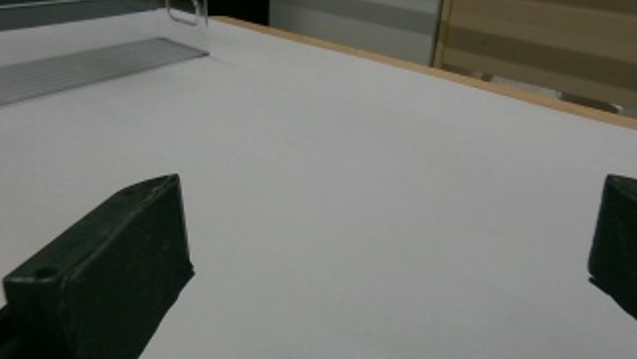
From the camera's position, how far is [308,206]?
0.824ft

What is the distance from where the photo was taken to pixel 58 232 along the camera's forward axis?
0.229 metres

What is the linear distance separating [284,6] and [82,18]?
1.563 meters

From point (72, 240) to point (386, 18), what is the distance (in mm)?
1614

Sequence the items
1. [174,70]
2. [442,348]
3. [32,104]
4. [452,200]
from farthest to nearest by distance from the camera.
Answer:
[174,70]
[32,104]
[452,200]
[442,348]

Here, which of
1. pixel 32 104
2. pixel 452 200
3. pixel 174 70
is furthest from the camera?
pixel 174 70

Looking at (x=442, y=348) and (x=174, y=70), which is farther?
(x=174, y=70)

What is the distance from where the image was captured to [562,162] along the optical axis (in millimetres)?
302

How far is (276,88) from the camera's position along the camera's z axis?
410mm

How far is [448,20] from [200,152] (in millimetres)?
1360

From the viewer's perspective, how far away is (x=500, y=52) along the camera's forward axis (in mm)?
1377

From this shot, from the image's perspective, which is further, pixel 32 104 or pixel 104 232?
pixel 32 104

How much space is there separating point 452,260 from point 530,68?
134.0cm

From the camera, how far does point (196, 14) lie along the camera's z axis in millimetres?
458

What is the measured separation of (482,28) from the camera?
1.377 meters

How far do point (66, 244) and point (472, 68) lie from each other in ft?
5.095

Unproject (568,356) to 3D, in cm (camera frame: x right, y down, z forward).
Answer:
(10.0, 7.1, 16.8)

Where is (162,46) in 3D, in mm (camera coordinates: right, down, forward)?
(-159, -137, 452)

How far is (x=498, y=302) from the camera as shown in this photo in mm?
192

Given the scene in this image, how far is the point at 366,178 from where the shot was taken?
0.915ft

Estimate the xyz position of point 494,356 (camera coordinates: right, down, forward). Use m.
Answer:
(0.069, 0.070, 0.169)

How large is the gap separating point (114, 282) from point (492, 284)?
0.580ft

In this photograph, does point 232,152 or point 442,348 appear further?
point 232,152
